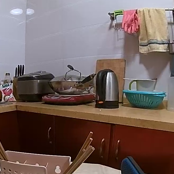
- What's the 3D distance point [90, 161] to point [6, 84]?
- 1.03 m
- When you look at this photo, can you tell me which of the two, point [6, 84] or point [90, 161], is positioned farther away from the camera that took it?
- point [6, 84]
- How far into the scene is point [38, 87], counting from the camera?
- 1.24 m
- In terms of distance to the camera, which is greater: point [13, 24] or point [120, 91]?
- point [13, 24]
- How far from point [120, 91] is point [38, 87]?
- 0.64 m
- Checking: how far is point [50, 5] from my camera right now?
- 1.68 m
